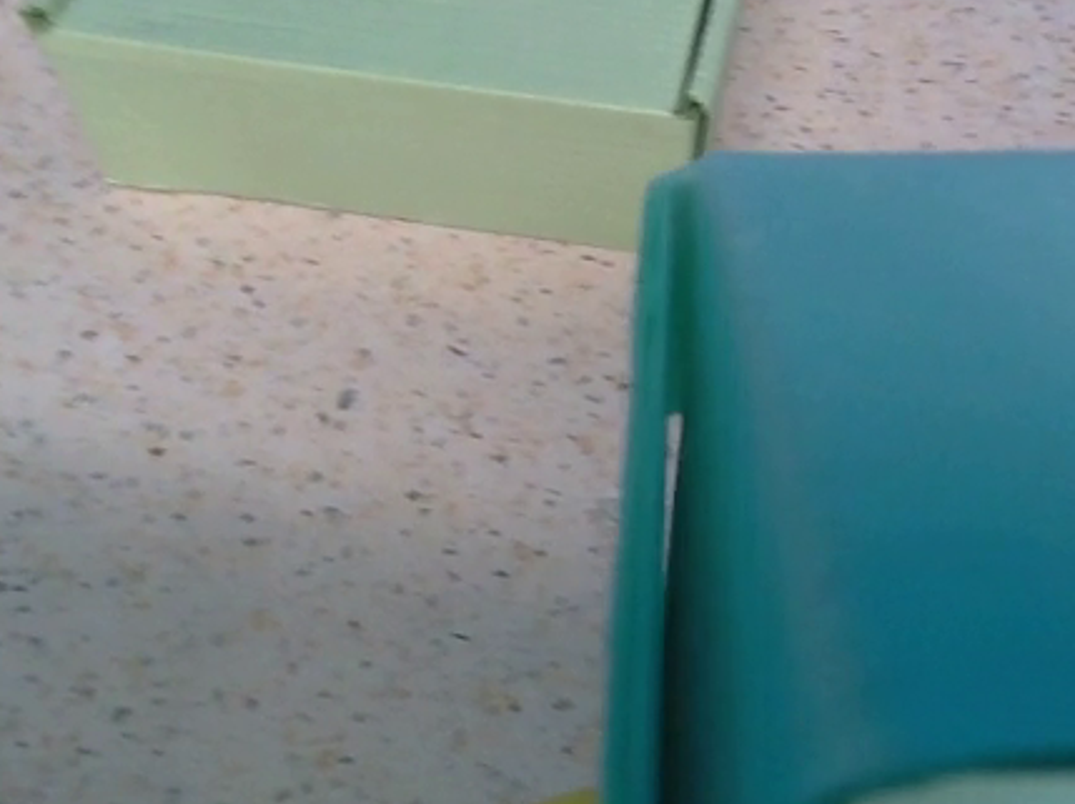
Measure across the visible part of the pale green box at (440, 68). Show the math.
True span ≈ 14.9 cm
Endpoints: (58, 68), (722, 68)
Apparent span = 722 - 58 = 664 px
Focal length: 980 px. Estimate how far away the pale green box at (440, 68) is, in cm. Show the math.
Depth = focal length * true span / apparent span = 980 * 14.9 / 664 = 22.0 cm
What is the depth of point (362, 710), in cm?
18.4
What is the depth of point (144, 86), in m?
0.22
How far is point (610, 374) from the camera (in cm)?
22.0
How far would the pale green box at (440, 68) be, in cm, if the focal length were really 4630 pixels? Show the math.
Depth = focal length * true span / apparent span = 4630 * 14.9 / 664 = 103.9 cm
